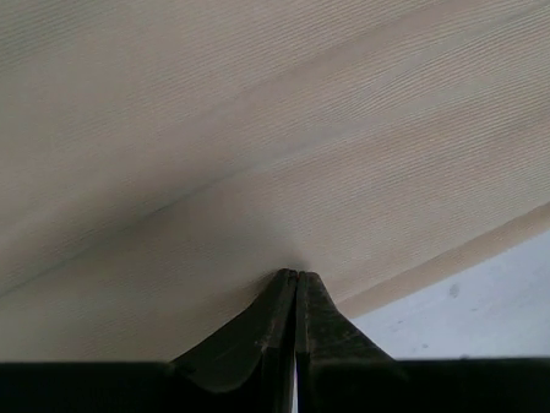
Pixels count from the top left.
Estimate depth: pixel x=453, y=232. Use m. ~0.158m.
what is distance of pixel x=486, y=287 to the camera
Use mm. ~168mm.
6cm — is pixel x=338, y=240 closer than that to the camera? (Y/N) N.
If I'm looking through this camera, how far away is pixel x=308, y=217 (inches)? ~5.8in.
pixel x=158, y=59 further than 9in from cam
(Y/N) N.
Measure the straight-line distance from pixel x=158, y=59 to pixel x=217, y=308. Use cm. ~7.5cm.
